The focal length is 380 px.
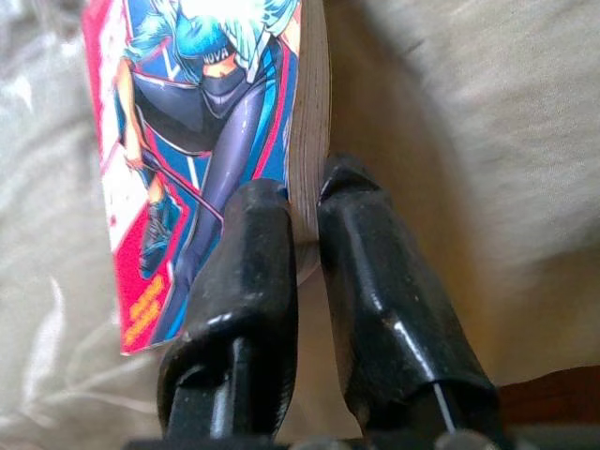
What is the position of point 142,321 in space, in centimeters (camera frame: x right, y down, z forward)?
(-7.2, 4.6, 17.4)

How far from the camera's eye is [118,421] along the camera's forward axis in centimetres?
18.3

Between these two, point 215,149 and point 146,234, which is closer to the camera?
point 215,149

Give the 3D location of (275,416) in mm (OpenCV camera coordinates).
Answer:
(-4, 35, 68)

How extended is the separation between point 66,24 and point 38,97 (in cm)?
4.8

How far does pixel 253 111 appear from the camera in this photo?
0.121 m

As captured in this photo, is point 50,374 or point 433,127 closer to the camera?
point 433,127

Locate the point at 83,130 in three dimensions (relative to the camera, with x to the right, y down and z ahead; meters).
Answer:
(-0.121, -0.052, 0.213)

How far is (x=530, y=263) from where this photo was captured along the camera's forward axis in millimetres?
112

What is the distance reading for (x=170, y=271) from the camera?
6.22 inches

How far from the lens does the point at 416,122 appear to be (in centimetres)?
12.7

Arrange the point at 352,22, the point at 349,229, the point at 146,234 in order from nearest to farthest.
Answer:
1. the point at 349,229
2. the point at 352,22
3. the point at 146,234

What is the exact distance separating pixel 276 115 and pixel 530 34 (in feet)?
0.268

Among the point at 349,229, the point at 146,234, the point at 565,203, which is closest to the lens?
the point at 349,229

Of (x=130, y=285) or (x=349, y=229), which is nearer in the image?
(x=349, y=229)

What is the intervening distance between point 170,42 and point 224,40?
35 mm

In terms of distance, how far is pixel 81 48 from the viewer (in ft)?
0.729

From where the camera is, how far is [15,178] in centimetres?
23.5

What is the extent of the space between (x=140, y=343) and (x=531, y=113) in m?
0.180

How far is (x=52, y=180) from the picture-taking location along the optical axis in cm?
22.0

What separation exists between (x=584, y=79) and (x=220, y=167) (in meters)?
0.114

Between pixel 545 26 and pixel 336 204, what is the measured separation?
9.3cm

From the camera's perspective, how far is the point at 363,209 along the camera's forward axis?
0.238ft
